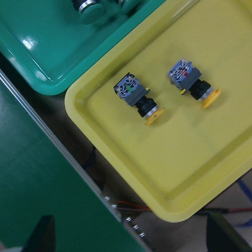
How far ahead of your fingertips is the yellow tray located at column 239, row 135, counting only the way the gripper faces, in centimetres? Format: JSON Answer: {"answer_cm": 22.4}
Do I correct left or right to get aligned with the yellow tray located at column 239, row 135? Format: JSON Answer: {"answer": "right"}
